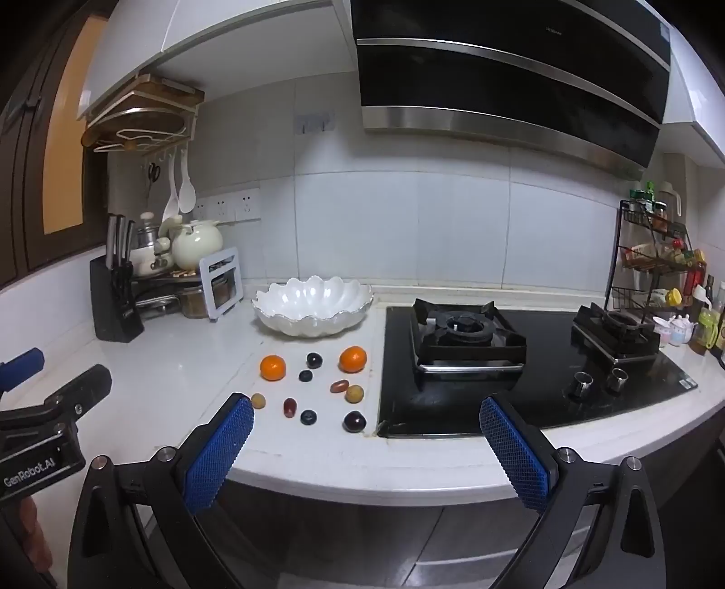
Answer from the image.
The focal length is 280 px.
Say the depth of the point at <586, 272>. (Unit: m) 0.696 metres
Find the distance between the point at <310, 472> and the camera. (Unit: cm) 27.6 centimetres
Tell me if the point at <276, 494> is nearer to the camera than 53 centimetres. yes
